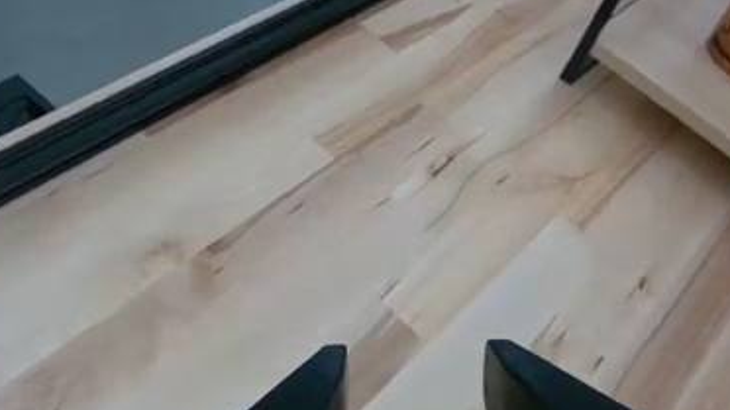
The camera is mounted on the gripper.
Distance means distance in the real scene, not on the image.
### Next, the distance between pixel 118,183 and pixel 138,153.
2.6 cm or so.

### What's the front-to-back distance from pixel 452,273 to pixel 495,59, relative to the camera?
13.6 cm.

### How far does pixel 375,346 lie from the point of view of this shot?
36.2 cm, roughly.

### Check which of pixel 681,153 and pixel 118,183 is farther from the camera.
Pixel 681,153 is the more distant one.

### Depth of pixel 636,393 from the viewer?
Looks like 38.0 cm.

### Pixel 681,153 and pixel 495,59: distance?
I'd say 16.8 cm.

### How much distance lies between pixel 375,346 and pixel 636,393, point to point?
Close to 16.4 cm.

